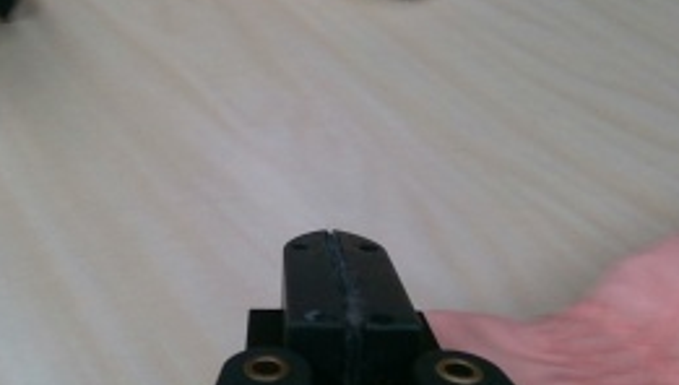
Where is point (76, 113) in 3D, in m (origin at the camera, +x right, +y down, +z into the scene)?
(-0.112, -0.034, 0.232)

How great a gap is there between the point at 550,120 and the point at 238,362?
0.208 meters

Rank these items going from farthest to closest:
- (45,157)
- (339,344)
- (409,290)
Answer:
(45,157)
(409,290)
(339,344)

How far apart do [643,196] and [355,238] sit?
6.21 inches

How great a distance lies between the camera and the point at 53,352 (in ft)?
0.563

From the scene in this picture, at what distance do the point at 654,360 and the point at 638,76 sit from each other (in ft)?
0.447

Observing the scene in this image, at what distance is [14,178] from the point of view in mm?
211

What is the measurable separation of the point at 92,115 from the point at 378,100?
0.121m

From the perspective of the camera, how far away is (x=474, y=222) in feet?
0.701

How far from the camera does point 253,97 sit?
0.243 m

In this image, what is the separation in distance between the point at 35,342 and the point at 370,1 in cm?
21.3

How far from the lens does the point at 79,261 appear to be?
0.629ft

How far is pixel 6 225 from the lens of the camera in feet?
0.650

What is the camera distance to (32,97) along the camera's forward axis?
236 millimetres

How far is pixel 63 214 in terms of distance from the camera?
20.3 centimetres

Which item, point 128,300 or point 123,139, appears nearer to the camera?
point 128,300

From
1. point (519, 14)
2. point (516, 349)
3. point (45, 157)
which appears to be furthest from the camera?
point (519, 14)

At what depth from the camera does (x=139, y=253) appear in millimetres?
195

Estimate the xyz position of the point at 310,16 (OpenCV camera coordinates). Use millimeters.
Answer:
(-14, -83, 276)

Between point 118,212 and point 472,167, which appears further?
point 472,167

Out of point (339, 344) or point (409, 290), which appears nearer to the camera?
point (339, 344)

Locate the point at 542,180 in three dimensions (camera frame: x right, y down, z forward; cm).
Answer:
(7.6, -0.4, 22.7)

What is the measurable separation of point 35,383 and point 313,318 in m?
0.134
